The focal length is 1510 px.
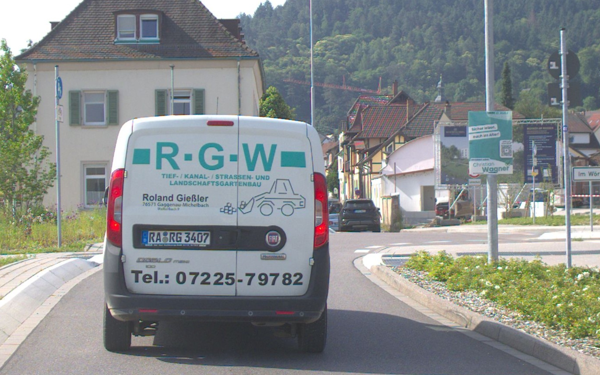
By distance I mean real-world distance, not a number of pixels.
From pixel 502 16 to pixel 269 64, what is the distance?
5603cm

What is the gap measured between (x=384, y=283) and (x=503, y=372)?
297 inches

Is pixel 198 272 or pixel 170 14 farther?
pixel 170 14

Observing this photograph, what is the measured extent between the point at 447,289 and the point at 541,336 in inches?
188

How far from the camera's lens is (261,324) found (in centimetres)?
1096

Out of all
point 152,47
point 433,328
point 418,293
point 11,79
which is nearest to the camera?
point 433,328

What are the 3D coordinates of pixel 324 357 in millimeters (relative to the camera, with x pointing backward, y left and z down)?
(-11476, -189, 1275)

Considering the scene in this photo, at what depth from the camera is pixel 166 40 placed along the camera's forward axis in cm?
7400

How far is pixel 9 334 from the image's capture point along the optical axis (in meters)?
12.2

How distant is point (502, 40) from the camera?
66.5ft

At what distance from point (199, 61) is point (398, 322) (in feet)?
198

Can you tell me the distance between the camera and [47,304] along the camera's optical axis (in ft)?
49.9

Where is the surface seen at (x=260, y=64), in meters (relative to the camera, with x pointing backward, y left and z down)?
(-73.86, 1.94, -5.98)

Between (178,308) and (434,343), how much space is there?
2.71 metres

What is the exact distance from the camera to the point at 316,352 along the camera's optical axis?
37.7 feet

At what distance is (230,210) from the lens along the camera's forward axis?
1102cm

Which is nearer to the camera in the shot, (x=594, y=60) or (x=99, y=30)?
(x=594, y=60)

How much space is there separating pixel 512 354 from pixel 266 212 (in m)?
2.43

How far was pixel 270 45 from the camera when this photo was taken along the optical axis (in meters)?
73.8

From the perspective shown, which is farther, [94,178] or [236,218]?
[94,178]

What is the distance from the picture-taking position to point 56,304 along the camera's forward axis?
1518 cm

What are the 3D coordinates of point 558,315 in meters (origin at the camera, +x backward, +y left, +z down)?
(-13.73, -2.34, 1.15)

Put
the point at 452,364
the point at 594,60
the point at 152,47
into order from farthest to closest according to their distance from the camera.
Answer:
the point at 152,47 > the point at 594,60 > the point at 452,364
